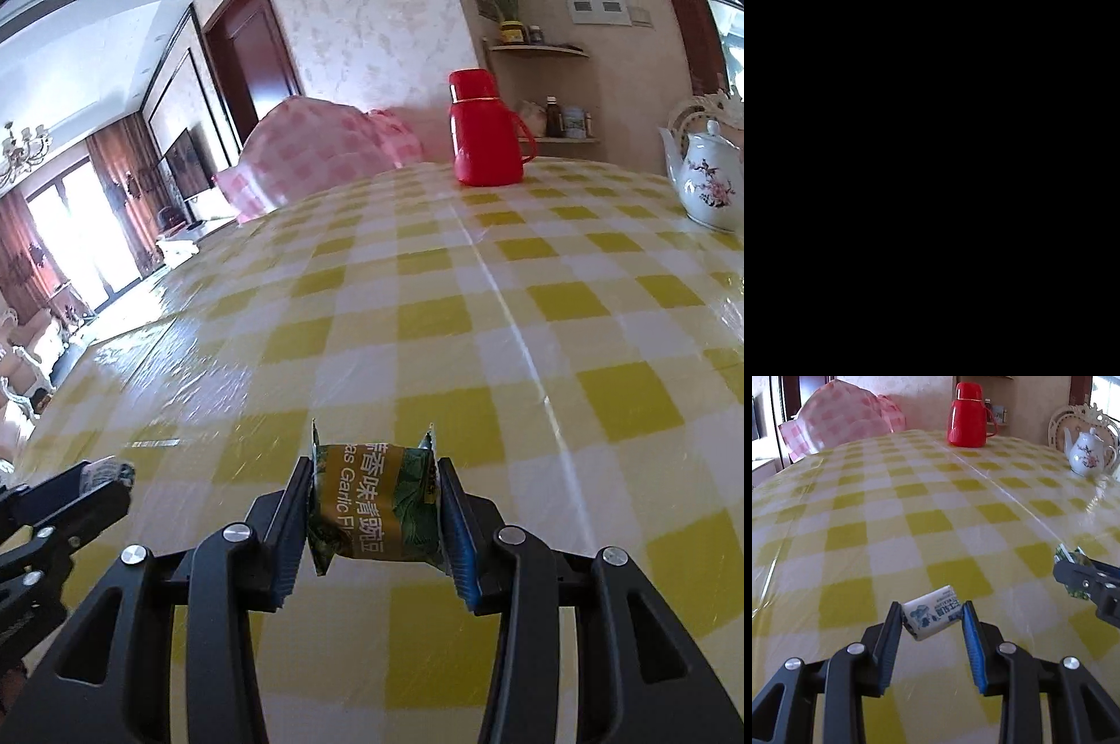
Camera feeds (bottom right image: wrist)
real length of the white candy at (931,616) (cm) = 3.4
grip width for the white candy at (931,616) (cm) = 2.2
